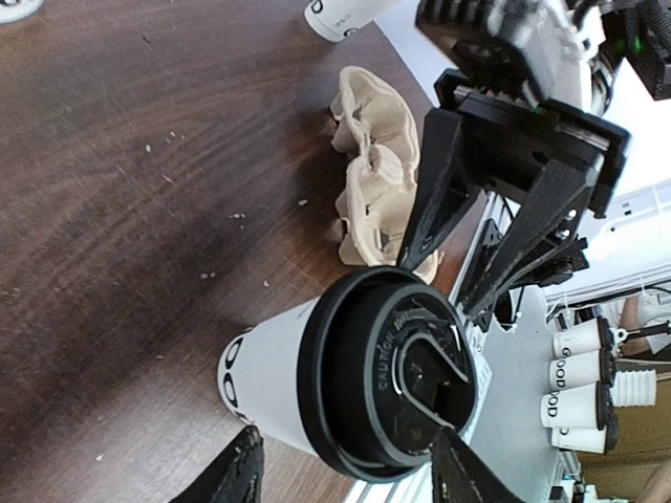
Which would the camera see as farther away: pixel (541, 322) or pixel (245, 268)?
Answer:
In this photo, of pixel (541, 322) and pixel (245, 268), the more distant one is pixel (541, 322).
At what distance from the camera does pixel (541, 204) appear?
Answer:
From the lens, pixel (541, 204) is about 12.5 centimeters away.
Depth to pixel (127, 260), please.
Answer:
The estimated depth of pixel (127, 260) from the camera is 17.1 centimeters.
